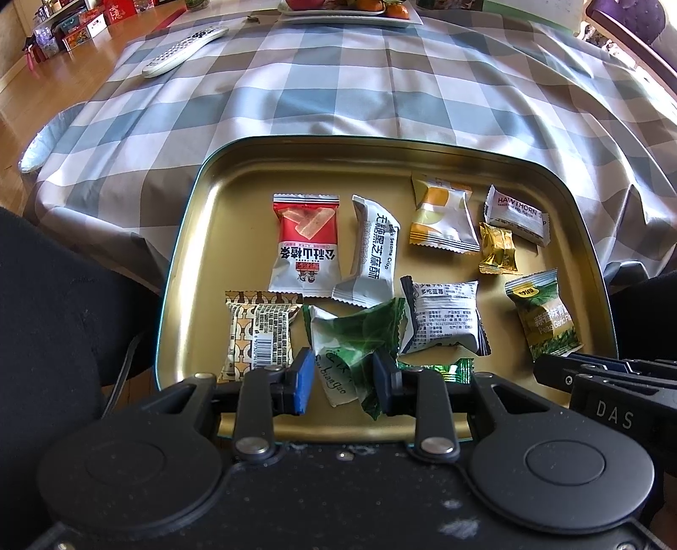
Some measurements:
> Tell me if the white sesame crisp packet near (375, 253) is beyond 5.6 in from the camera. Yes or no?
yes
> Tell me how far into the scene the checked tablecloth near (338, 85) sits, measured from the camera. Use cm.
Approximately 33.2 cm.
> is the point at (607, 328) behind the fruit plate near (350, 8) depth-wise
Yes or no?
no
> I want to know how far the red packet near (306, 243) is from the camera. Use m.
Roughly 0.214 m.
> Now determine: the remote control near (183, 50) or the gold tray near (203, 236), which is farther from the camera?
My answer is the remote control.
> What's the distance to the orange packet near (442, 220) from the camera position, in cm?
Around 22.3 cm.
